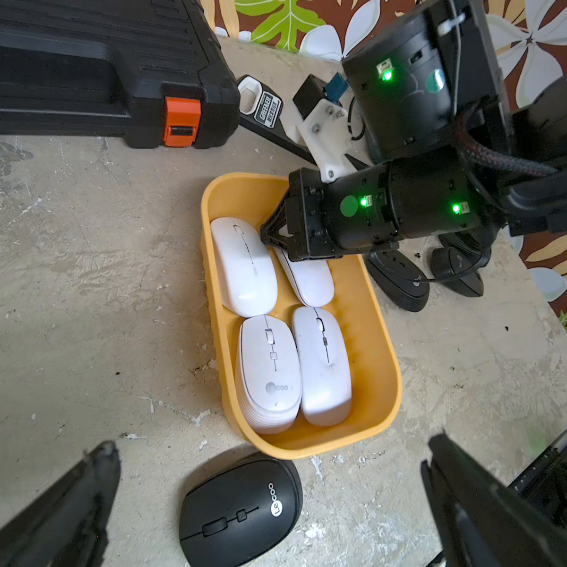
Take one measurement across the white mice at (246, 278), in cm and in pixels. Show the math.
Physical span ≈ 10.3 cm
Opposite edges: (237, 218), (253, 316)
Span in the image = √((253 − 237)² + (316 − 218)²) = 99 px
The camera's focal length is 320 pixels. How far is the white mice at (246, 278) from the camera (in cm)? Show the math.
Depth = focal length × physical span ÷ span in the image = 320 × 10.3 ÷ 99 = 33.3 cm
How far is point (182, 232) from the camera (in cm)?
33.9
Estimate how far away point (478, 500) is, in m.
0.075
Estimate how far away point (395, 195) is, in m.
0.212
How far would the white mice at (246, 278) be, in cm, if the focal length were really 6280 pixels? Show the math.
Depth = focal length × physical span ÷ span in the image = 6280 × 10.3 ÷ 99 = 653.4 cm
